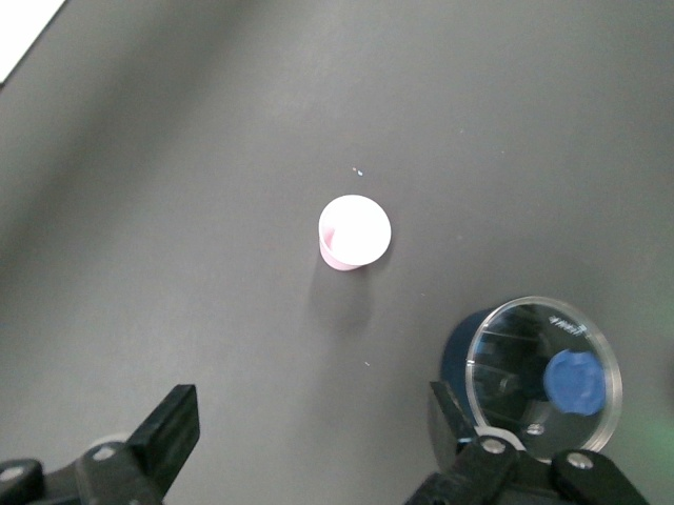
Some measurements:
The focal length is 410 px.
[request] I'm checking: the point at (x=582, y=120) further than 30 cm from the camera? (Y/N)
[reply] Y
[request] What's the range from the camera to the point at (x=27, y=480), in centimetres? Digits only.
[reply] 9.6
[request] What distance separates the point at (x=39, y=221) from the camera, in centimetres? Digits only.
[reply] 45.7
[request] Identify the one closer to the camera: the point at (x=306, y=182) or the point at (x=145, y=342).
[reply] point at (x=145, y=342)
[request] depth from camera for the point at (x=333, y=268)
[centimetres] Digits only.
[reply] 49.8
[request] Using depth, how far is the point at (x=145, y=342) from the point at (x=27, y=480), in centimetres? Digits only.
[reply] 38.1
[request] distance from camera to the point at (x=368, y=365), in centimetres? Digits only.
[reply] 47.9
